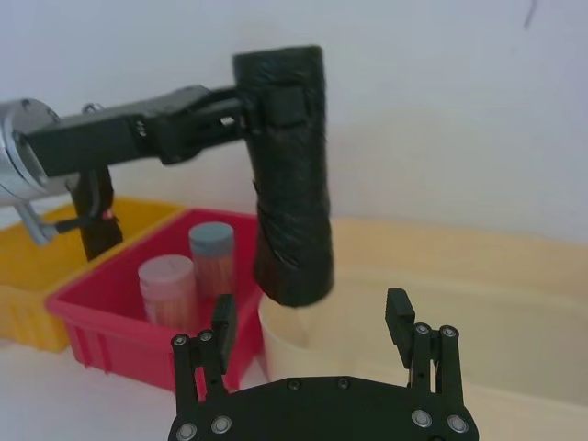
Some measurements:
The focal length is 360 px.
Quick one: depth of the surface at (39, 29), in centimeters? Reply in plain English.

The distance from the camera to the surface at (39, 29) is 48.4 centimeters.

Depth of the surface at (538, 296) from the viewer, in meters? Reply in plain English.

From where the picture was taken, the surface at (538, 296) is about 0.381 meters away.

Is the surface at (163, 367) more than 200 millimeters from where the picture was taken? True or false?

True.

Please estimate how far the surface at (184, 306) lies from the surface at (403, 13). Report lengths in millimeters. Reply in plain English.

As the crow flies, the surface at (184, 306) to the surface at (403, 13) is 355 millimeters.

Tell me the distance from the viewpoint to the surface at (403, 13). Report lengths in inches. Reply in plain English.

In this image, the depth of the surface at (403, 13) is roughly 14.0 inches.

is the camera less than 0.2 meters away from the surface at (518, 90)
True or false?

False.

